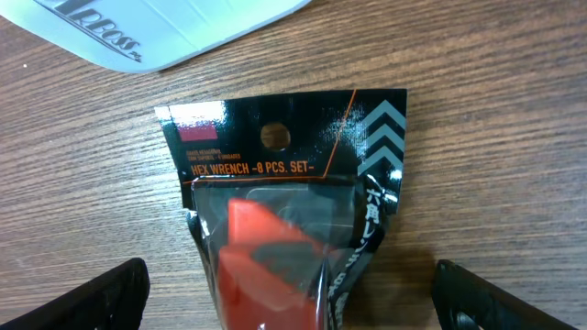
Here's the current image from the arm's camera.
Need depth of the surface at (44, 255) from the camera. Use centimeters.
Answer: 14.6 centimeters
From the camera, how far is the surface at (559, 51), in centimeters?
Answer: 9.0 centimeters
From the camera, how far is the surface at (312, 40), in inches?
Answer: 4.3 inches
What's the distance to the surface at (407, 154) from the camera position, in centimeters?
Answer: 10.2 centimeters
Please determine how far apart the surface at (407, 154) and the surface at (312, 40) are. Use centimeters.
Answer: 5.4 centimeters
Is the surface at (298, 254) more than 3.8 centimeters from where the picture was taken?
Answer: Yes
